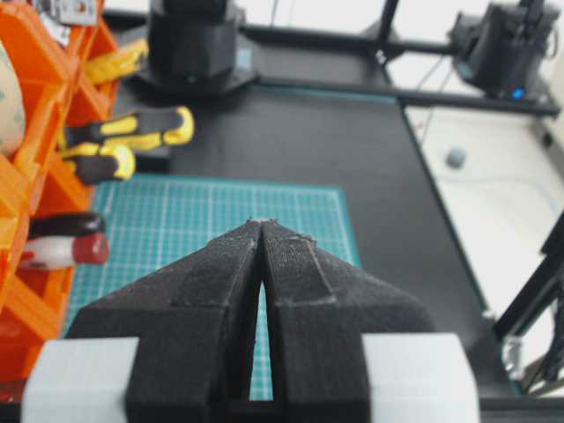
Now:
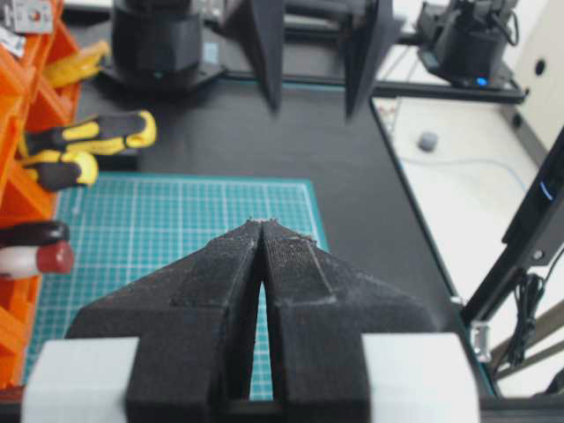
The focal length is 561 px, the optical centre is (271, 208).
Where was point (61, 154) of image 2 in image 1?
[99, 147]
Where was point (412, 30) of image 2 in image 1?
[447, 40]
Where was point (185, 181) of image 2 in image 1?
[216, 184]
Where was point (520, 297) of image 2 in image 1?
[557, 311]
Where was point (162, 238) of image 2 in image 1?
[191, 240]
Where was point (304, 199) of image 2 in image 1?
[334, 207]
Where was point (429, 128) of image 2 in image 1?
[458, 144]
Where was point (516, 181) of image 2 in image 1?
[548, 203]
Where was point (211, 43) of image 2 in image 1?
[245, 49]
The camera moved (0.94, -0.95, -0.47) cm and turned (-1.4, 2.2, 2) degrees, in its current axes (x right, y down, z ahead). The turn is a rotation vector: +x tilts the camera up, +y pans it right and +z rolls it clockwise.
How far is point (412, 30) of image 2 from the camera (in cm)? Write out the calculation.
Match in image 1: (447, 40)
Lens distortion: small
Corrected for the turn = (447, 40) rotated by (1.4, -2.2, -2) degrees = (419, 21)
Parallax in y = 21 - 30 = -9 px, too small to triangulate
Depth by eye ~ 99.9 cm
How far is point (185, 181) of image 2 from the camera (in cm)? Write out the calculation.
Match in image 1: (216, 184)
Lens distortion: small
Corrected for the turn = (216, 184) rotated by (1.4, -2.2, -2) degrees = (193, 172)
Parallax in y = 172 - 181 = -9 px, too small to triangulate
Depth by eye ~ 64.5 cm
